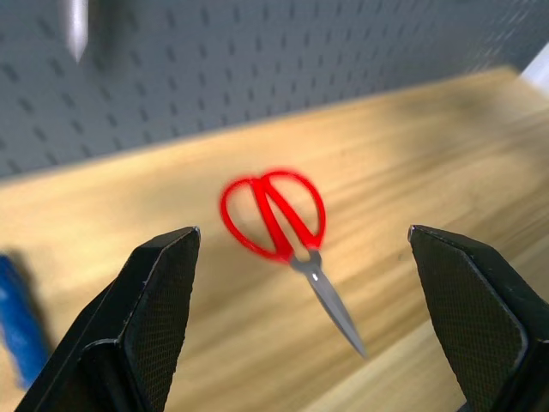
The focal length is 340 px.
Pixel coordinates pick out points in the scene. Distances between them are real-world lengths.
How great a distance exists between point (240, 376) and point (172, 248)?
6.21 inches

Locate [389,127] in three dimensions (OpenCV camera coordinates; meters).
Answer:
(0.128, -0.089, 0.376)

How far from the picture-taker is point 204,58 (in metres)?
0.26

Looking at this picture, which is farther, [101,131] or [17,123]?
[101,131]

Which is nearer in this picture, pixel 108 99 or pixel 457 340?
pixel 457 340

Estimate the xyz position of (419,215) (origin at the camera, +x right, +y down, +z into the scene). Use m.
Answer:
(0.134, 0.008, 0.312)

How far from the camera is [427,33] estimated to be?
0.36 m

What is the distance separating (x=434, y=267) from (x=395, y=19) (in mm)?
311

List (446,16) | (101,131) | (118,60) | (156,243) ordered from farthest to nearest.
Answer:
(446,16)
(101,131)
(118,60)
(156,243)

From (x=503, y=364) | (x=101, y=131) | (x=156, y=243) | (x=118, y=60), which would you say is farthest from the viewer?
(x=101, y=131)

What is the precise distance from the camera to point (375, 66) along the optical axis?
0.36 metres

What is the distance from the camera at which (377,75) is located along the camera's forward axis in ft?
1.23

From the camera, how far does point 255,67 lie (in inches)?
11.16

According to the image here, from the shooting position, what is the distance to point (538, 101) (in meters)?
0.49

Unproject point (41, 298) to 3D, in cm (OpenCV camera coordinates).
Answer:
(-14.6, 5.7, 21.0)

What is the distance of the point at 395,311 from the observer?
0.25 meters

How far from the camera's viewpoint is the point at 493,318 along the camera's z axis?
0.216 ft

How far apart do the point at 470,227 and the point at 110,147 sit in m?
0.33

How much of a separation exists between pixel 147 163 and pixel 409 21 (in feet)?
0.94

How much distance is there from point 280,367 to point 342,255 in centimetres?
9.9

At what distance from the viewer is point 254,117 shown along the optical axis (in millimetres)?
328

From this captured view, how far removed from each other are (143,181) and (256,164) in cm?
9.8

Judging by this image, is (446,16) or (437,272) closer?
(437,272)
